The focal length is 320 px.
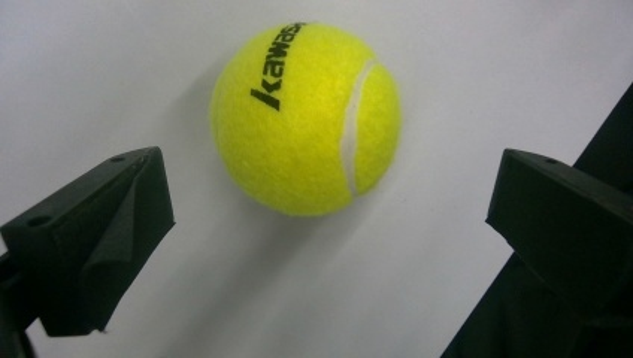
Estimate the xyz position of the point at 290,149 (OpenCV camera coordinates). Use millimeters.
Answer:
(-7, -8, 90)

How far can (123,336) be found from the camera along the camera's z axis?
5.29 inches

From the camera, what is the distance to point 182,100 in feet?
0.46

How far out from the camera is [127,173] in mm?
71

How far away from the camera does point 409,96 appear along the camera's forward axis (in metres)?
0.17

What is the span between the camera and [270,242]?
0.15 metres

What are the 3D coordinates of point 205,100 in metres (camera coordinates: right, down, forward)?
(-0.048, -0.034, 0.142)

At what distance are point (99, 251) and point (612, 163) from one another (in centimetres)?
28.1

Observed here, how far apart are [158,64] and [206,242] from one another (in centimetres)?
7.9

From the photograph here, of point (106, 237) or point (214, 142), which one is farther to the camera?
point (214, 142)

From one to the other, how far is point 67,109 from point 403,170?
0.498ft

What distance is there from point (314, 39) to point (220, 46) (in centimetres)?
6.7

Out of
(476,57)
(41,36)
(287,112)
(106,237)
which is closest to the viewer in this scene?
(106,237)

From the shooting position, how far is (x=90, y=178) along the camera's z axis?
0.224ft

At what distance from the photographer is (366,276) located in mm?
161

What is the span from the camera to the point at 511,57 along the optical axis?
182 millimetres

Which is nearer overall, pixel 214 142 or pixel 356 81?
pixel 356 81

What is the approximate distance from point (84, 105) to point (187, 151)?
0.144 ft

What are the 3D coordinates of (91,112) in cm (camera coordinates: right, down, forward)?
(-9.2, -2.7, 13.2)

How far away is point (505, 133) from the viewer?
181mm

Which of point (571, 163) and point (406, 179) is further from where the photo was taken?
point (571, 163)

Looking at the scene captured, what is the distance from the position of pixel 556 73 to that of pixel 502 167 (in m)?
0.15

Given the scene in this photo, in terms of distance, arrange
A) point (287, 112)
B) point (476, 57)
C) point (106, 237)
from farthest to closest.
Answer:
point (476, 57) → point (287, 112) → point (106, 237)
